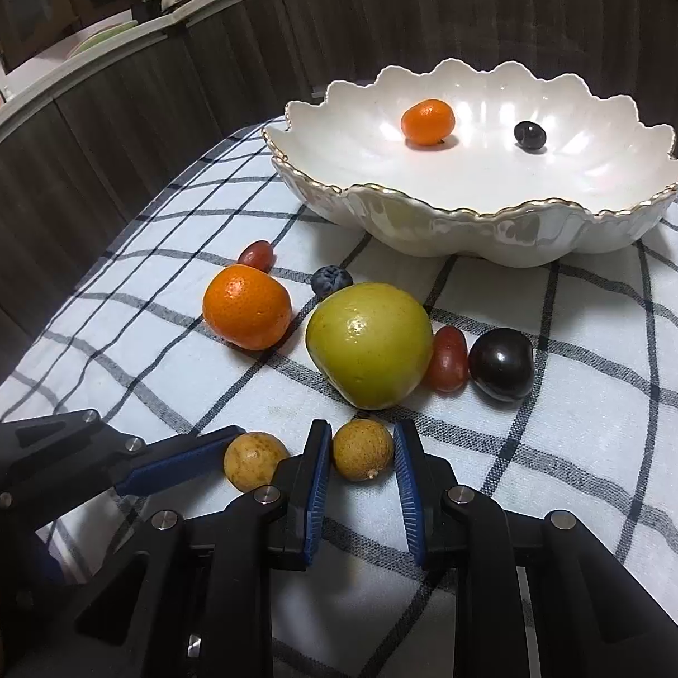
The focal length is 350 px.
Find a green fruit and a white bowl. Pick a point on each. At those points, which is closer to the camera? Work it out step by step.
Green fruit: pixel (368, 338), depth ~ 11.2 cm
White bowl: pixel (603, 179), depth ~ 18.2 cm
Depths: 11.2 < 18.2
Closer to the camera: green fruit
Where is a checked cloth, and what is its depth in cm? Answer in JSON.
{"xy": [635, 361], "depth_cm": 12.1}
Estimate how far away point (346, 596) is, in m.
0.095
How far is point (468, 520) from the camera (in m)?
0.069
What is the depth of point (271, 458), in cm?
11.4
